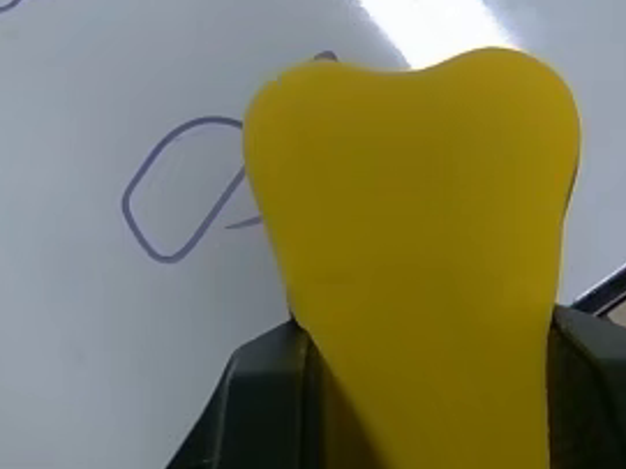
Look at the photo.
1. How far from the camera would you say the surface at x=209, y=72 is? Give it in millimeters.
202
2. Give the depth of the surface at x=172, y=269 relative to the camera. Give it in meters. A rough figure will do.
0.20
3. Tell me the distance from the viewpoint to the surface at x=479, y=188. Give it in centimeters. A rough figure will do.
9
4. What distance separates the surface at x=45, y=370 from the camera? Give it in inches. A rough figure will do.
8
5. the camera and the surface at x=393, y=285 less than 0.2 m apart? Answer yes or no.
Yes
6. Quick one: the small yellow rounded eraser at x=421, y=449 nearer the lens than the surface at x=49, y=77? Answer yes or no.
Yes
